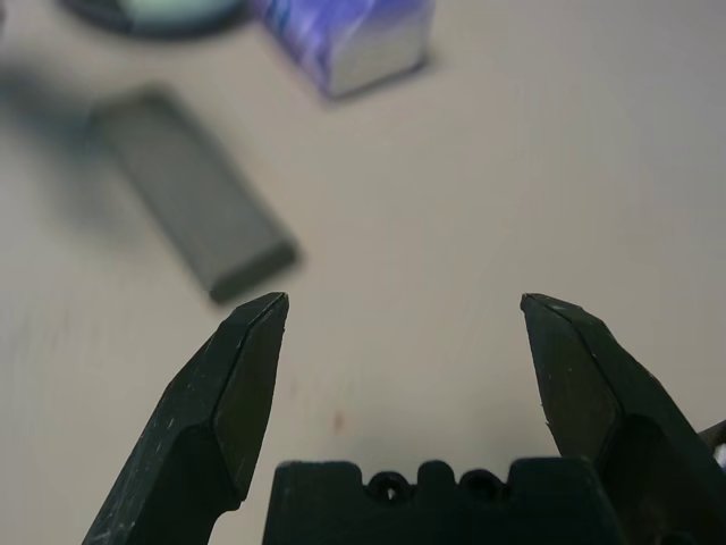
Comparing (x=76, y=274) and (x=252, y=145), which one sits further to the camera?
(x=252, y=145)

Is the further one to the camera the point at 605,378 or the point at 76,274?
the point at 76,274

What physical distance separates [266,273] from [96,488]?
0.131m

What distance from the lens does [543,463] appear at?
0.203 feet

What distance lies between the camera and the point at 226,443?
81 millimetres

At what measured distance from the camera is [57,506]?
0.192 m

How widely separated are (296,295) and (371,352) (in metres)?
0.055

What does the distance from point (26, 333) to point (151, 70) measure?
0.705 ft

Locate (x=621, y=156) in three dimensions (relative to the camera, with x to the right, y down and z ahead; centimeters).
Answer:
(21.5, -9.2, 36.4)

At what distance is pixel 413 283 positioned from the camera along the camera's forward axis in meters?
0.276

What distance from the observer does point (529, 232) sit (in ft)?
1.015

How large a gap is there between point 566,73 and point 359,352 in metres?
0.342

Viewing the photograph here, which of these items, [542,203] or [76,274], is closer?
[76,274]

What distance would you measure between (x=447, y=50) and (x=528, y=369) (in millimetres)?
296

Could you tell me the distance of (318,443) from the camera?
221 mm

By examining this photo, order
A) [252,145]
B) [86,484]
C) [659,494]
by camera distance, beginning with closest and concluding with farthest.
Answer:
[659,494] → [86,484] → [252,145]

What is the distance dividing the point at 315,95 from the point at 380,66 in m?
0.056

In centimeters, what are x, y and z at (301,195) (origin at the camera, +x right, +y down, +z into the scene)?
(-3.9, -4.9, 29.7)

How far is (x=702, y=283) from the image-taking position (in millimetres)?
308

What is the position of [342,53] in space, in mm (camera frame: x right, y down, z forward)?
(-13, -152, 314)

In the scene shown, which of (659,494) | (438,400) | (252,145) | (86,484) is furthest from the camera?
(252,145)

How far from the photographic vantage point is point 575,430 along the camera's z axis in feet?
0.299

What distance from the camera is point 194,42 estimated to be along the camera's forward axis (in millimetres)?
359
